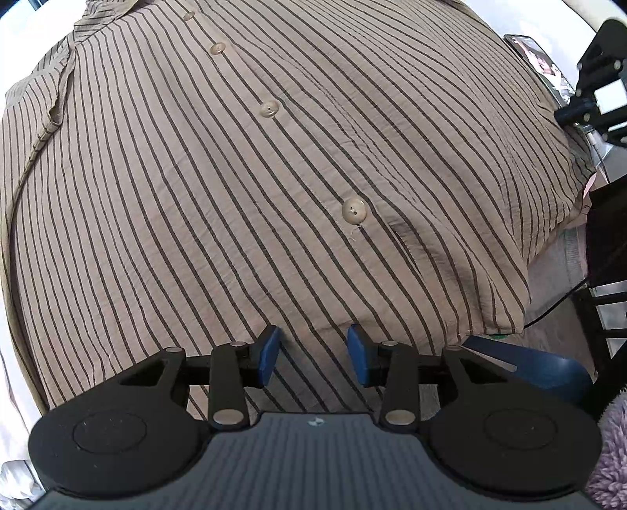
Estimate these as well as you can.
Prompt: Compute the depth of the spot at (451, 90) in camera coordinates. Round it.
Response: Roughly 21 centimetres.

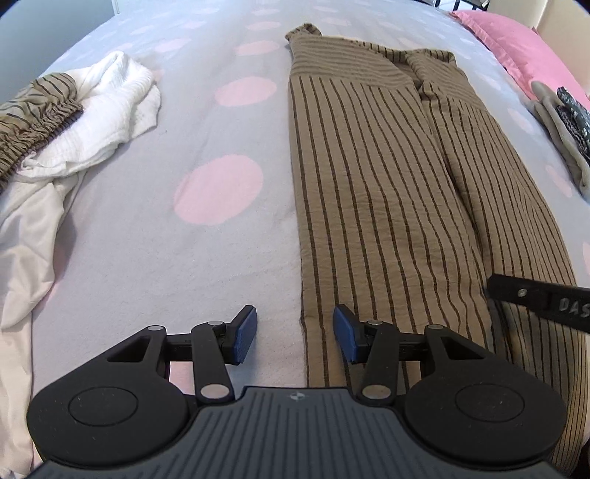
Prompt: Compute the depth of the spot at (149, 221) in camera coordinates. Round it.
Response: Roughly 20 centimetres.

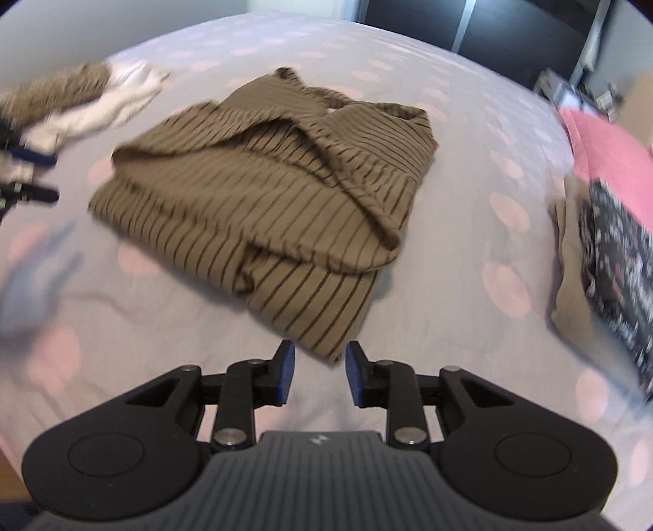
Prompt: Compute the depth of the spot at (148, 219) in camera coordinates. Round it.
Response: Roughly 25 centimetres.

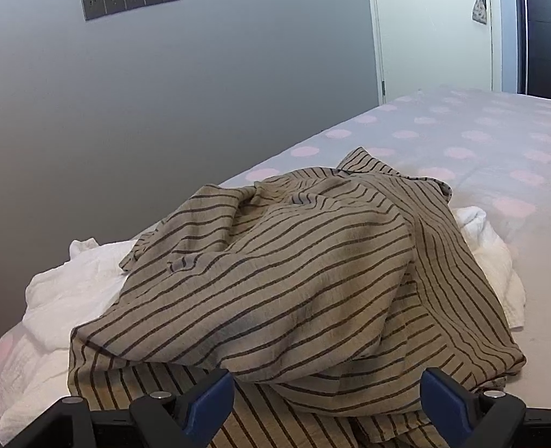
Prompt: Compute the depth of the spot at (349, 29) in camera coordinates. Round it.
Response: Roughly 225 centimetres.

